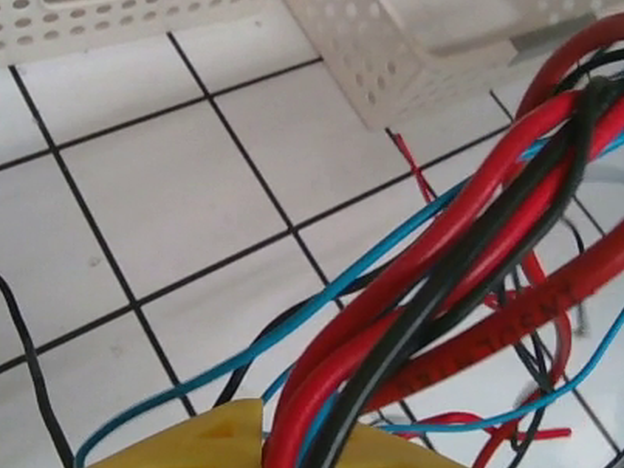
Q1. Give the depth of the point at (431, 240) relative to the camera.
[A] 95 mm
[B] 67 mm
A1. B

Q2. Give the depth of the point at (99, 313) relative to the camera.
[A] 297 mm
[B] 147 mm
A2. A

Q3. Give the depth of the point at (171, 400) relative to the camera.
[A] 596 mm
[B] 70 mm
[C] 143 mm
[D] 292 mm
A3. D

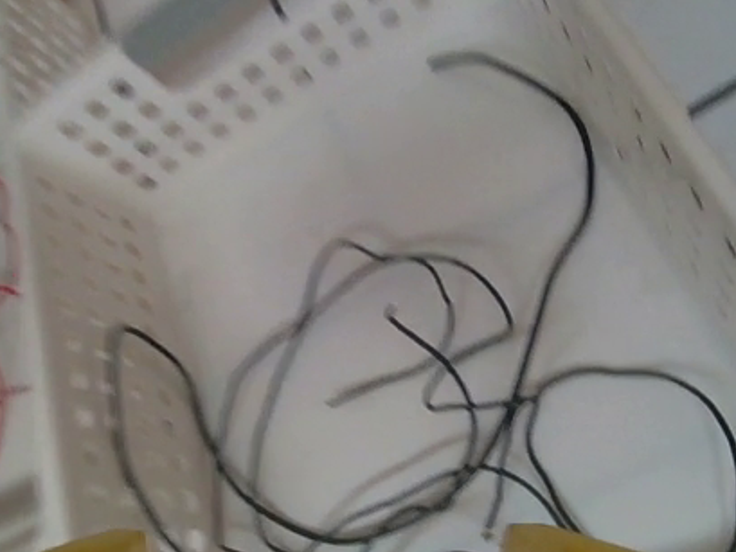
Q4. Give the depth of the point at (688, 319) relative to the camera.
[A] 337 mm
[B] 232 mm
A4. B

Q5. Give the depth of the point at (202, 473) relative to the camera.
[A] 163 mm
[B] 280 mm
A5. B

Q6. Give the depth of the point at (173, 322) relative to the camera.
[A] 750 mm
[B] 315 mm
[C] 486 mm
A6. B

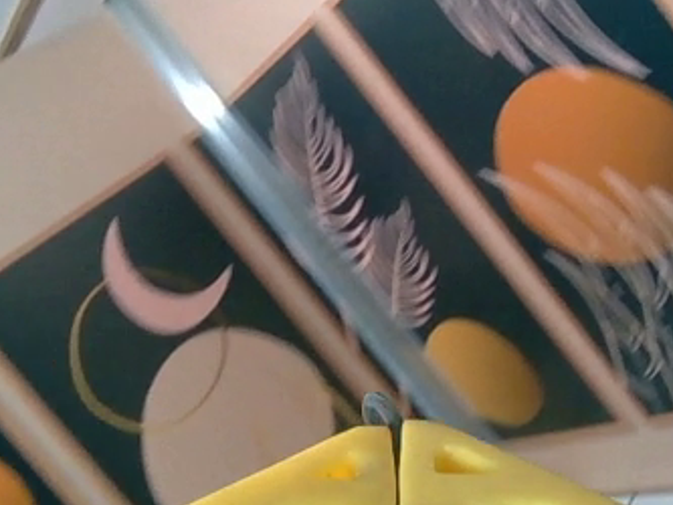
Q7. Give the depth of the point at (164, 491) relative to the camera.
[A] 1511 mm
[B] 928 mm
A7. B

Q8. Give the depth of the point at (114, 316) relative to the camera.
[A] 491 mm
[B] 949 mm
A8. B

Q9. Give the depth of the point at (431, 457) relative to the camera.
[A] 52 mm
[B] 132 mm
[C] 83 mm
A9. C

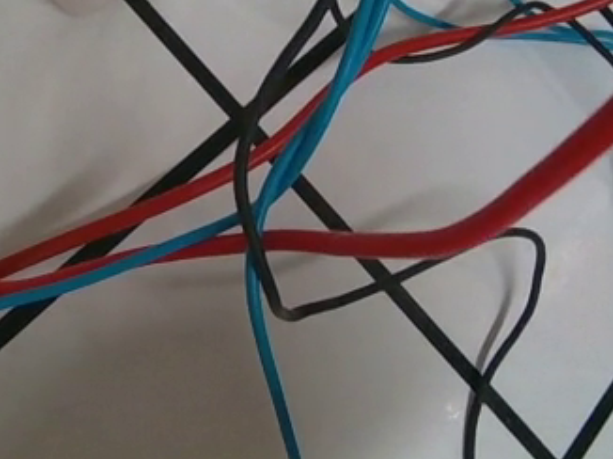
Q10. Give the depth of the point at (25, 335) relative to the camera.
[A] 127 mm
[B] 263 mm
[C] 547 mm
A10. A

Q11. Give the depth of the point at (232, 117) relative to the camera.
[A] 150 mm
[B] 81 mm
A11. A

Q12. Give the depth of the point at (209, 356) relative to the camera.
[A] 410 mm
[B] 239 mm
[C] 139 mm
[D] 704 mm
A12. C

